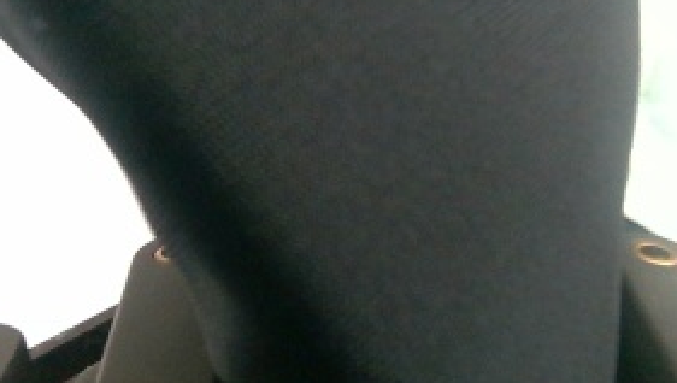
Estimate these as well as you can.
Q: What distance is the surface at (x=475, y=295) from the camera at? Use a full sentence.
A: The picture puts the surface at (x=475, y=295) at a depth of 5.5 cm.
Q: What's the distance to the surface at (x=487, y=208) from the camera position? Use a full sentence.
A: The surface at (x=487, y=208) appears at a camera distance of 5.4 cm.
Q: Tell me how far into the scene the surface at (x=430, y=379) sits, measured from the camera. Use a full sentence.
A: Measured from the camera, the surface at (x=430, y=379) is 5.6 cm away.
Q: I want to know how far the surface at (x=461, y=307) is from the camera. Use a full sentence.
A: The surface at (x=461, y=307) sits 5.5 cm from the camera.
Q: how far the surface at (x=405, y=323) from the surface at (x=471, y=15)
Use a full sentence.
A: Between the surface at (x=405, y=323) and the surface at (x=471, y=15), the distance is 3.1 cm.
